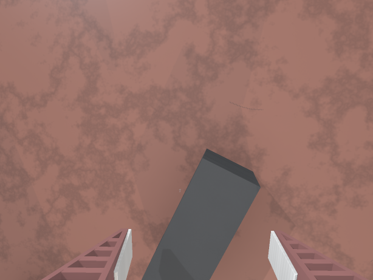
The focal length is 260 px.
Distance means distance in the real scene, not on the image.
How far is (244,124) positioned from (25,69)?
0.553ft

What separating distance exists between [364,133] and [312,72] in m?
0.05

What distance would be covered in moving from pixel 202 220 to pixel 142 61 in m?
0.12

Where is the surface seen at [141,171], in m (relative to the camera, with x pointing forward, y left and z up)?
(0.193, 0.033, -0.023)

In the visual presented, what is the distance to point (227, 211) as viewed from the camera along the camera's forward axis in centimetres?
14.8

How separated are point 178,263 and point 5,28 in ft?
0.69

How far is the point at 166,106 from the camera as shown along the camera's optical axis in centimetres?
18.6

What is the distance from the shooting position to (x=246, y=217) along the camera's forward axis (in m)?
0.19

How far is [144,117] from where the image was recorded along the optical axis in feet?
0.62

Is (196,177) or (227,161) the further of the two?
(227,161)

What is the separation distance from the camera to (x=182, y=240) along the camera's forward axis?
0.504ft

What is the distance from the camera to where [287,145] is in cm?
17.7

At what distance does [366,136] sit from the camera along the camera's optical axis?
17.0 centimetres

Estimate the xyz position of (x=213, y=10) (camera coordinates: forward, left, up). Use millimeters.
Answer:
(174, -18, 87)

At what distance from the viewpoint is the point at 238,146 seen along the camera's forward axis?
18.2cm

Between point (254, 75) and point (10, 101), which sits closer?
point (254, 75)
